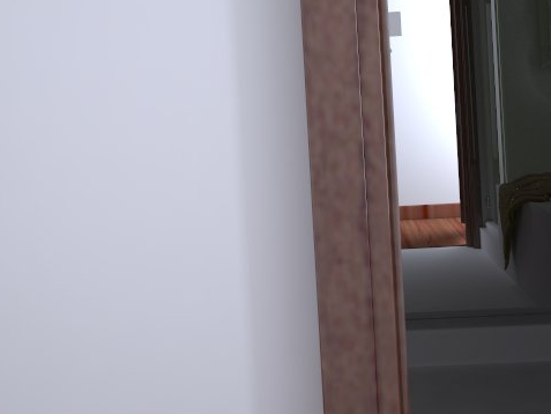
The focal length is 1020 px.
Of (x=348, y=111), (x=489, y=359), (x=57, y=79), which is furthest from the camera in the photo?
(x=489, y=359)

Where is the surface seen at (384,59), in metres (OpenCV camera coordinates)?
(0.12, -0.16, 1.08)

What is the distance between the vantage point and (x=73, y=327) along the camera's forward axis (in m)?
1.15

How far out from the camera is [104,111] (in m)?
1.12

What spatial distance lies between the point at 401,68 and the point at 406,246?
25.5 inches

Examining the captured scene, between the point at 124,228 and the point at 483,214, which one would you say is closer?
the point at 124,228

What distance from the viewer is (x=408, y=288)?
12.4 ft

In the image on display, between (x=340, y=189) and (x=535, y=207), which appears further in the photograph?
(x=535, y=207)

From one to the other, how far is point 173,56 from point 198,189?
148mm

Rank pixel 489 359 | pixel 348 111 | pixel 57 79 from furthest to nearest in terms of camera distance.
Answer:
pixel 489 359, pixel 57 79, pixel 348 111

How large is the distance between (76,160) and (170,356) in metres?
0.24

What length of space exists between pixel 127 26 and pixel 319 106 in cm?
24

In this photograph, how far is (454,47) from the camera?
12.0 ft

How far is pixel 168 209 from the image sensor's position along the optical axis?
1.13m

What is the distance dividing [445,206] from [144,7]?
274 centimetres

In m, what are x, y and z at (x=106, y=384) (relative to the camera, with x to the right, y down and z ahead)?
(-0.19, 0.20, 1.16)

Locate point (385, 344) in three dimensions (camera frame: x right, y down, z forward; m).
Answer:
(0.11, 0.14, 1.08)

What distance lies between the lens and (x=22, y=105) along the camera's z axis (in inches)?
44.5

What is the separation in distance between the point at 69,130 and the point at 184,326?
0.82 feet

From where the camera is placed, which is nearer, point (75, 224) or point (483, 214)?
point (75, 224)

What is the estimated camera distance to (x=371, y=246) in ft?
3.52

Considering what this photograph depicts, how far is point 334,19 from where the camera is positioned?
1.05 m

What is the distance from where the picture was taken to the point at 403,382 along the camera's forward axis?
1.12m
